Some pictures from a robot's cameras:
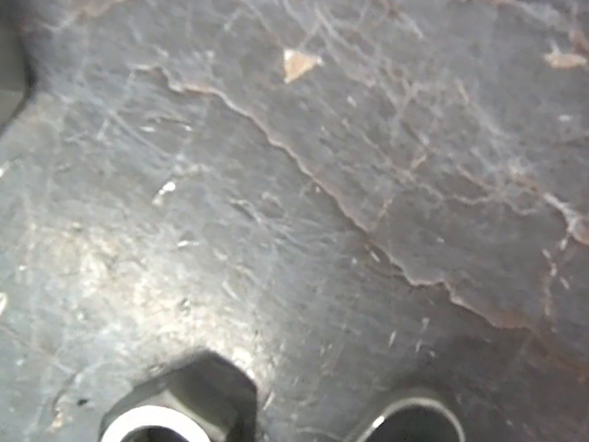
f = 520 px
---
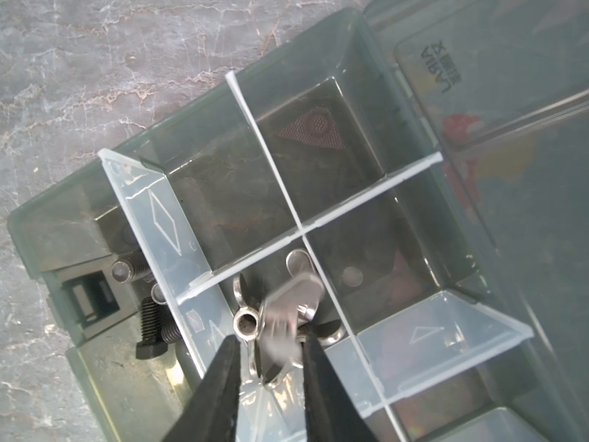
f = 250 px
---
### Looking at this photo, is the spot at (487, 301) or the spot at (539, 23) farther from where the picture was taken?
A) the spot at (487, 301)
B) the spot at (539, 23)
B

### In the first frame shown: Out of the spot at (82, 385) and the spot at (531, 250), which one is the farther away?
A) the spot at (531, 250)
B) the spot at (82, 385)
B

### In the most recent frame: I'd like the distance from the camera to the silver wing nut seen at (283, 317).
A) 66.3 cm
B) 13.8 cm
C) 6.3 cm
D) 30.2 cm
B

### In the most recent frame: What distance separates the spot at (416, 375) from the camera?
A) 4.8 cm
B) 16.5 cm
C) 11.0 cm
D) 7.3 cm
C

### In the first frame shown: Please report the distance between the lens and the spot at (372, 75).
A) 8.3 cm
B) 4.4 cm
A

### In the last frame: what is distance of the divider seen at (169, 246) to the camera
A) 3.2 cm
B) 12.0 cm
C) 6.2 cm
B

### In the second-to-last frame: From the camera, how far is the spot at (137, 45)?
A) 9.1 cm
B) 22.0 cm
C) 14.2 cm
A

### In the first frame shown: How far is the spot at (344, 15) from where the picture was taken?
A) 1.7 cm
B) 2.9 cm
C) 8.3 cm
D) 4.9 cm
C

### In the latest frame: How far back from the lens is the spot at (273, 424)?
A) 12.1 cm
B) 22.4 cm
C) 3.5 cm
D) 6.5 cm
A

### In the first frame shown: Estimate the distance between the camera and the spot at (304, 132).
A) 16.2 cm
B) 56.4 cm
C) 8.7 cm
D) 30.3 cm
C

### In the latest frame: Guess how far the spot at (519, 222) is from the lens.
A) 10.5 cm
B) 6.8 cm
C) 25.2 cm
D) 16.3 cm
D

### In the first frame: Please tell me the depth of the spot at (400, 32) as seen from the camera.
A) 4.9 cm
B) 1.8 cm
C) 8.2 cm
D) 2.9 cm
C

